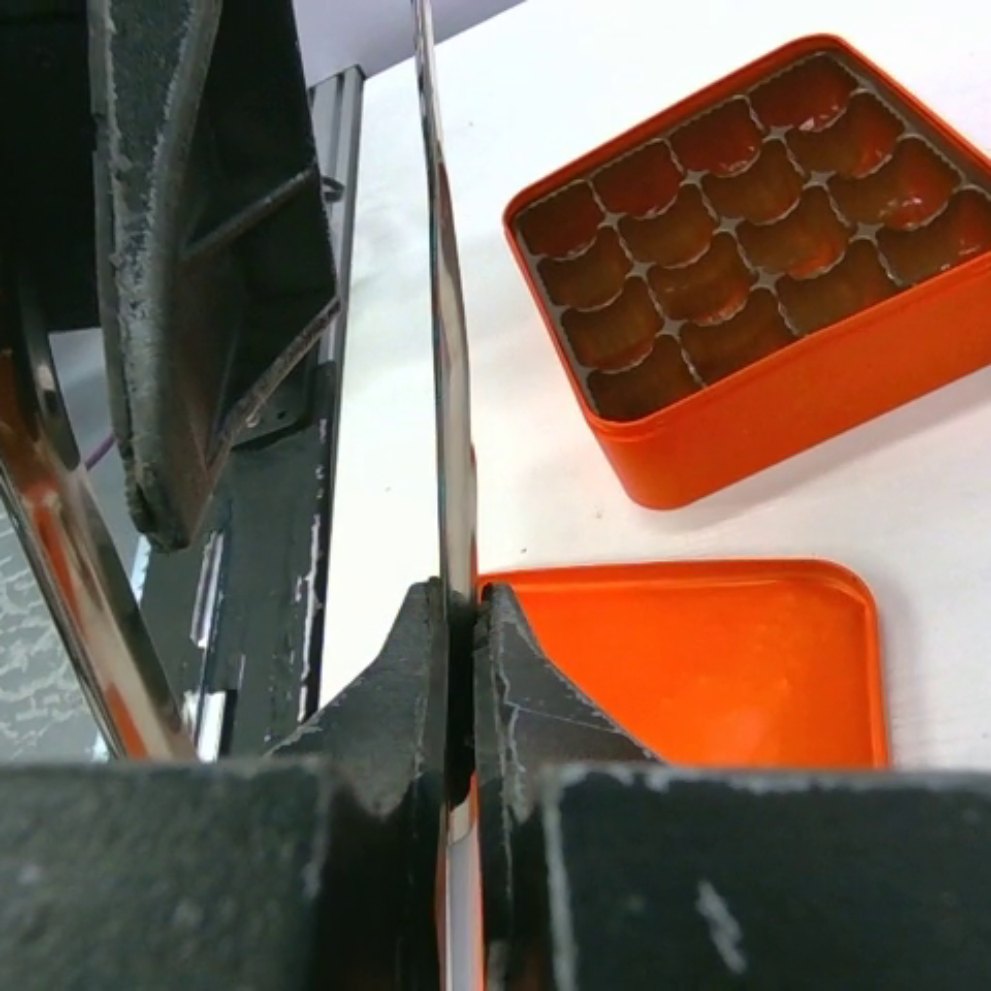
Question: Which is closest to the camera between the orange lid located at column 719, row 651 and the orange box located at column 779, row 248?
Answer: The orange lid is nearer.

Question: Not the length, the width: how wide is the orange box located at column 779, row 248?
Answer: Something like 18 cm.

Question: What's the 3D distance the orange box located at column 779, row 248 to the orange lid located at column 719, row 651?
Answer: Roughly 18 cm in a straight line.

